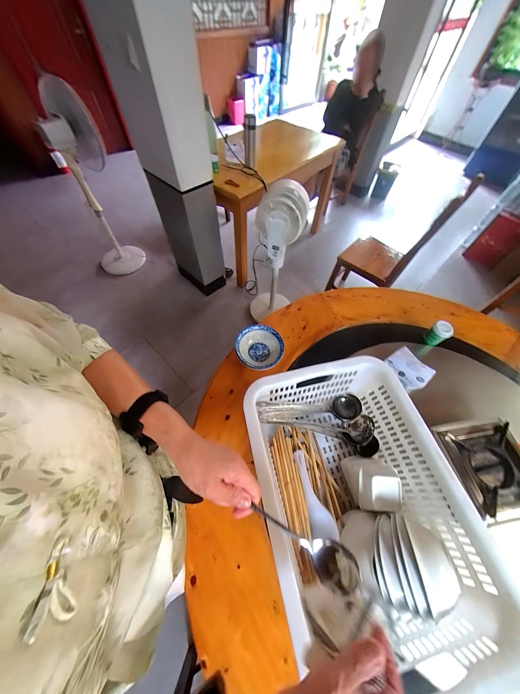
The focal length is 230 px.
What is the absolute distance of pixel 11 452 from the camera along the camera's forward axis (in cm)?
16.3

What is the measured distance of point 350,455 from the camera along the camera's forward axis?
59.5cm

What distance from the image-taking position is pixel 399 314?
927mm

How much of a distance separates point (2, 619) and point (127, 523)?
135 millimetres

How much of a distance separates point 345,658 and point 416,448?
0.38m

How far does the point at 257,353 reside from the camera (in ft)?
2.51

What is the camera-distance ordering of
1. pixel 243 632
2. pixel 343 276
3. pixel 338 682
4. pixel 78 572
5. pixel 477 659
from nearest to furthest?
pixel 78 572 → pixel 338 682 → pixel 477 659 → pixel 243 632 → pixel 343 276

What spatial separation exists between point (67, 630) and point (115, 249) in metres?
2.57

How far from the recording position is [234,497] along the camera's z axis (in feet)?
0.92

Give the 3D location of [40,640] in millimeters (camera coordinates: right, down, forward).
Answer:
(-142, 189, 146)

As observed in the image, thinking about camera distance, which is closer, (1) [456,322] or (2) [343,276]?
(1) [456,322]

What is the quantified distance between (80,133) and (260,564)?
255.1 centimetres

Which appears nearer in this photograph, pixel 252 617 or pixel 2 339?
pixel 2 339

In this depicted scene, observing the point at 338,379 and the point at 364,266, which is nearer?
the point at 338,379

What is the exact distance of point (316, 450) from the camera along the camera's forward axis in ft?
1.95

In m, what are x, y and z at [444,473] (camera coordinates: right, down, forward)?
(0.361, 0.247, 0.442)

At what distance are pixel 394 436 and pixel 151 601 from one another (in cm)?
53.0

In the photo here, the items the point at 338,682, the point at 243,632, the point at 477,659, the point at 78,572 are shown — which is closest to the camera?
the point at 78,572

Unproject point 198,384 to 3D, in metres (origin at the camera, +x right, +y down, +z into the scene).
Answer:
(-0.442, 0.265, 1.619)

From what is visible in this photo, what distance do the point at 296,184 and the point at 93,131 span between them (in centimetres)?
143.9

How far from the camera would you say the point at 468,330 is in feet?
2.92

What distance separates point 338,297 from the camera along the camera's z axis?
94.9cm

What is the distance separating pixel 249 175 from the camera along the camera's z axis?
143.0cm
